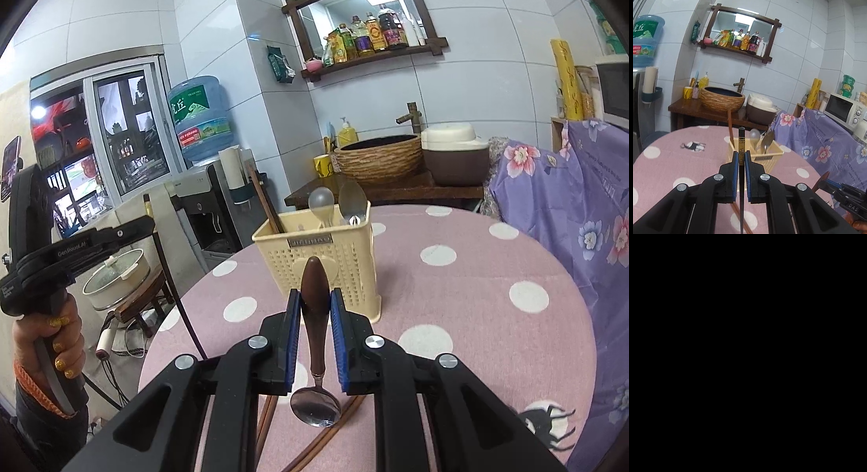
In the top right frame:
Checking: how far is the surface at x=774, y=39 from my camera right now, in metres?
About 1.093 m.
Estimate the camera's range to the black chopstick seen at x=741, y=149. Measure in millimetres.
About 117 mm.
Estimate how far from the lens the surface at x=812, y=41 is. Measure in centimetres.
About 114.5 cm.
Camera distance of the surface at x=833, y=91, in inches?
About 41.5 in.
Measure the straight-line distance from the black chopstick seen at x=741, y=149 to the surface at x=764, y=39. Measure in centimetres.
About 131.9 cm.
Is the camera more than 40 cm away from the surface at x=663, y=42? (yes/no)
Yes.
